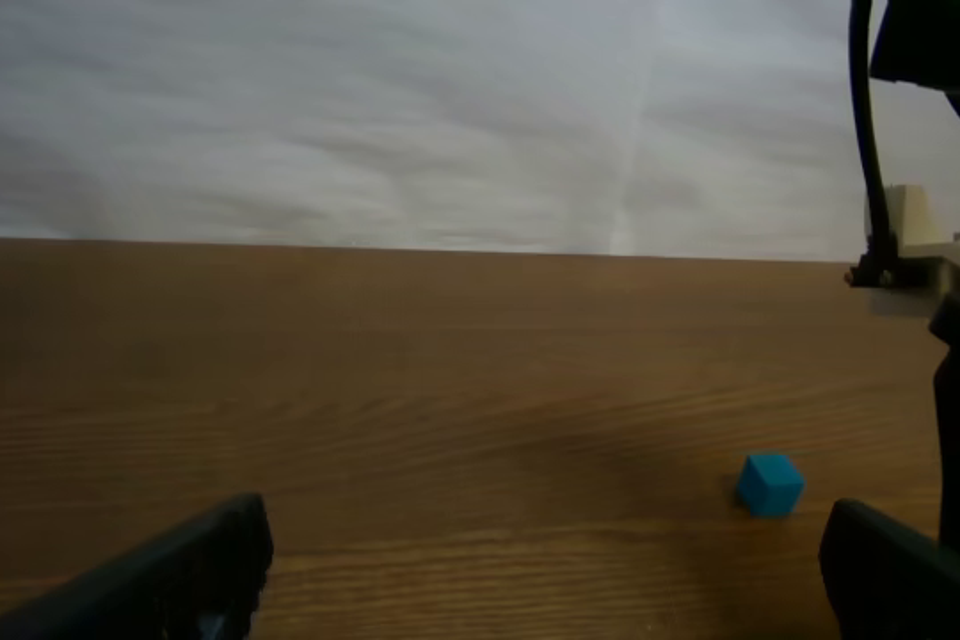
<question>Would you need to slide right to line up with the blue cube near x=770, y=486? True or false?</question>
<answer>true</answer>
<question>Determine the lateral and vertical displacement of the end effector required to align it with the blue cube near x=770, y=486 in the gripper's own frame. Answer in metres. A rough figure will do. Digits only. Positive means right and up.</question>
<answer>0.12, -0.16</answer>
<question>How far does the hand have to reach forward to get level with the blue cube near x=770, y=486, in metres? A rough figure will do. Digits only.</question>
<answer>0.20</answer>
